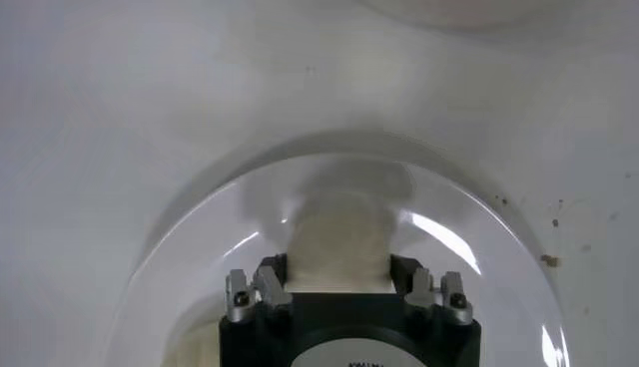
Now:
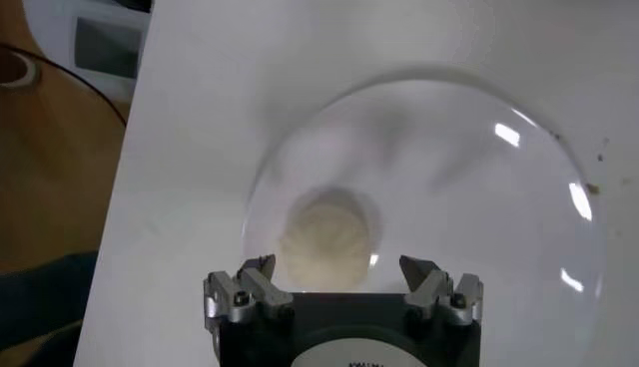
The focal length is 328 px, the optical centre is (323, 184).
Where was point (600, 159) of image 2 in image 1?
[556, 224]
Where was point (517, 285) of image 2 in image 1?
out of view
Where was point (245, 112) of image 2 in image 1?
[113, 200]
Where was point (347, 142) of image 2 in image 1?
[244, 233]
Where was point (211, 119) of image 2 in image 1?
[68, 212]
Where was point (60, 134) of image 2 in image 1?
out of view
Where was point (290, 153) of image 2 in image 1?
[166, 256]
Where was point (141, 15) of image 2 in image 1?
hidden
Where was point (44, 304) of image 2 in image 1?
out of view
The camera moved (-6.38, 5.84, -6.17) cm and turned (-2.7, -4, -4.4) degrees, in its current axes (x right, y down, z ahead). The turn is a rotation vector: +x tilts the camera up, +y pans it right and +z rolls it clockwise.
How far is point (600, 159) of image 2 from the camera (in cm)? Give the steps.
In image 1: (556, 224)
Lens distortion: small
With the camera's turn undone = (556, 224) rotated by (2.7, 4, 4.4) degrees = (587, 230)
Parallax in y = 230 - 159 = 71 px
Pixels from centre = 230 - 184 = 46 px
Depth = (focal length * move down - pixels from centre * move ahead) / parallax = (328 * 5.84 - 46 * (-6.17)) / 71 = (1915.52 - (-283.82)) / 71 = 2199.34 / 71 = 31.0 cm
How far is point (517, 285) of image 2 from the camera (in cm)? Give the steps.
In image 1: out of view, so can't triangulate
Depth by eye ~ 30.6 cm
